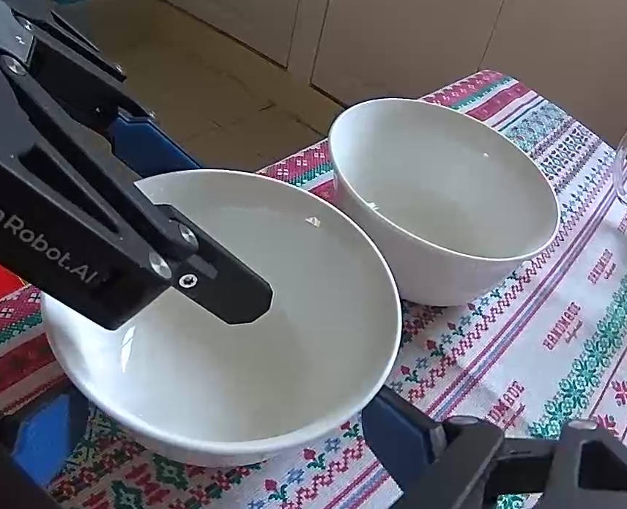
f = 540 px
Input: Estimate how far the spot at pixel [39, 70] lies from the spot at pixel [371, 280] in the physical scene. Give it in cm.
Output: approx 13 cm
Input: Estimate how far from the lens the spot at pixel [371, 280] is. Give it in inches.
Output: Maybe 7 in.
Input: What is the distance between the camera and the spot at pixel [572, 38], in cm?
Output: About 80 cm from the camera.
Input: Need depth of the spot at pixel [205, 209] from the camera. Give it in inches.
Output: Roughly 7 in.
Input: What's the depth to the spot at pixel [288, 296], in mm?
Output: About 187 mm.
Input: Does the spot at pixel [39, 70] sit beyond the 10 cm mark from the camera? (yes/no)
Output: yes
